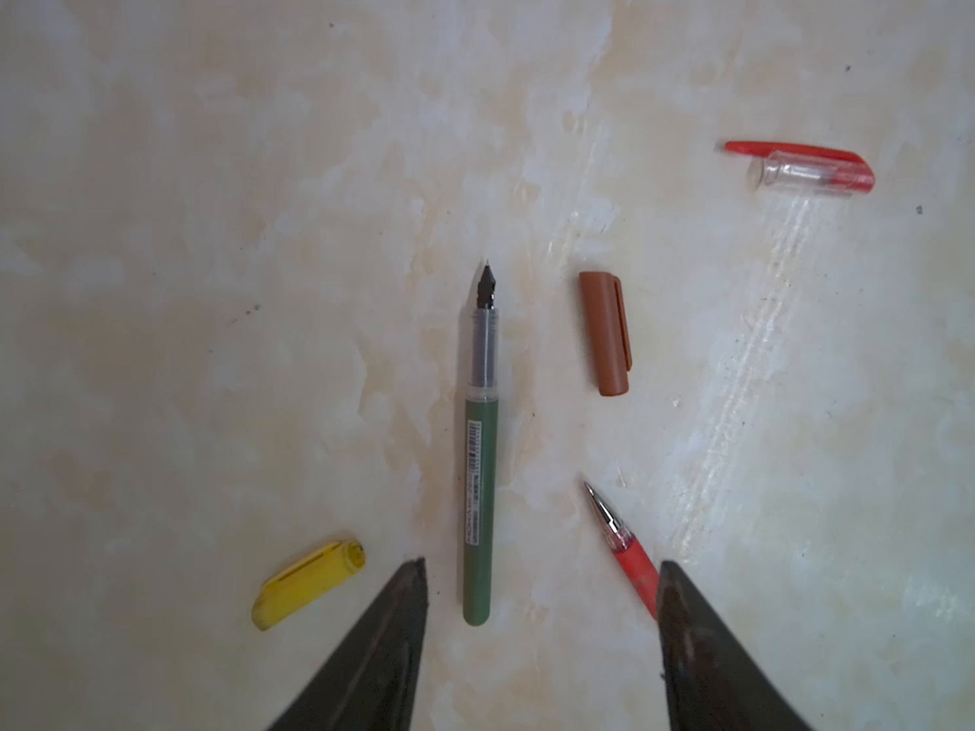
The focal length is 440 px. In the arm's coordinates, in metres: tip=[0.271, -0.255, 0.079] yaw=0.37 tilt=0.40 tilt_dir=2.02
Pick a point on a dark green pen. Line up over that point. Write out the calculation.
Dark green pen: at (478, 464)
Spot straight below the gripper: (543, 459)
Gap right in the picture ≈ -0.023 m
Gap up in the picture ≈ 0.001 m
Picture right, in the arm's axes = (cos(yaw), sin(yaw)) = (cos(0.37), sin(0.37)) = (0.932, 0.362)
Picture up, in the arm's axes = (-sin(yaw), cos(yaw)) = (-0.362, 0.932)
Move = gap right * picture right + gap up * picture up = -0.023 * (0.932, 0.362) + 0.001 * (-0.362, 0.932) = (-0.022, -0.007) m
New position = tip + move = (0.271, -0.255) + (-0.022, -0.007) = (0.249, -0.262) m
Length of the move = sqrt((-0.022)^2 + (-0.007)^2) = 0.023 m
Lined up before moving (within 0.02 m)? 0.023 >= 0.02, so no
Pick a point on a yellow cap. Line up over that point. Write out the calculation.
Yellow cap: at (308, 585)
Spot straight below the gripper: (543, 459)
Gap right in the picture ≈ -0.086 m
Gap up in the picture ≈ -0.041 m
Picture right, in the arm's axes = (cos(yaw), sin(yaw)) = (cos(0.37), sin(0.37)) = (0.932, 0.362)
Picture up, in the arm's axes = (-sin(yaw), cos(yaw)) = (-0.362, 0.932)
Move = gap right * picture right + gap up * picture up = -0.086 * (0.932, 0.362) + (-0.041) * (-0.362, 0.932) = (-0.065, -0.069) m
New position = tip + move = (0.271, -0.255) + (-0.065, -0.069) = (0.206, -0.324) m
Length of the move = sqrt((-0.065)^2 + (-0.069)^2) = 0.095 m
Lined up before moving (within 0.02 m)? 0.095 >= 0.02, so no
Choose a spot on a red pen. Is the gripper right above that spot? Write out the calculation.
Red pen: at (625, 548)
Spot straight below the gripper: (543, 459)
Gap right in the picture ≈ 0.031 m
Gap up in the picture ≈ -0.029 m
Picture right, in the arm's axes = (cos(yaw), sin(yaw)) = (cos(0.37), sin(0.37)) = (0.932, 0.362)
Picture up, in the arm's axes = (-sin(yaw), cos(yaw)) = (-0.362, 0.932)
Move = gap right * picture right + gap up * picture up = 0.031 * (0.932, 0.362) + (-0.029) * (-0.362, 0.932) = (0.039, -0.016) m
New position = tip + move = (0.271, -0.255) + (0.039, -0.016) = (0.310, -0.271) m
Length of the move = sqrt(0.039^2 + (-0.016)^2) = 0.042 m
Lined up (within 0.02 m)? 0.042 >= 0.02, so no
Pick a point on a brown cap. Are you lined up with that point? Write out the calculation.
Brown cap: at (607, 333)
Spot straight below the gripper: (543, 459)
Gap right in the picture ≈ 0.023 m
Gap up in the picture ≈ 0.046 m
Picture right, in the arm's axes = (cos(yaw), sin(yaw)) = (cos(0.37), sin(0.37)) = (0.932, 0.362)
Picture up, in the arm's axes = (-sin(yaw), cos(yaw)) = (-0.362, 0.932)
Move = gap right * picture right + gap up * picture up = 0.023 * (0.932, 0.362) + 0.046 * (-0.362, 0.932) = (0.005, 0.051) m
New position = tip + move = (0.271, -0.255) + (0.005, 0.051) = (0.276, -0.204) m
Length of the move = sqrt(0.005^2 + 0.051^2) = 0.051 m
Lined up (within 0.02 m)? 0.051 >= 0.02, so no
